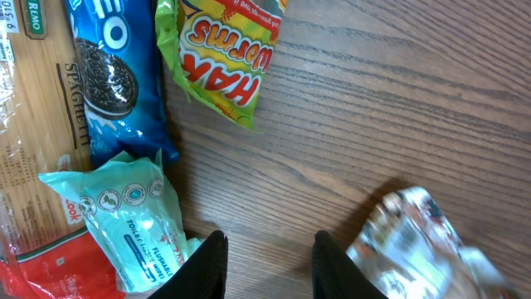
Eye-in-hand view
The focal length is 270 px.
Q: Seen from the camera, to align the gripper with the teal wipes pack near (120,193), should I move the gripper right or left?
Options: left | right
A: left
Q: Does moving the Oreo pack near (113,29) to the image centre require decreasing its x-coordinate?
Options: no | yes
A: no
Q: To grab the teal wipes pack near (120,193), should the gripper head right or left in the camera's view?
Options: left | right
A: left
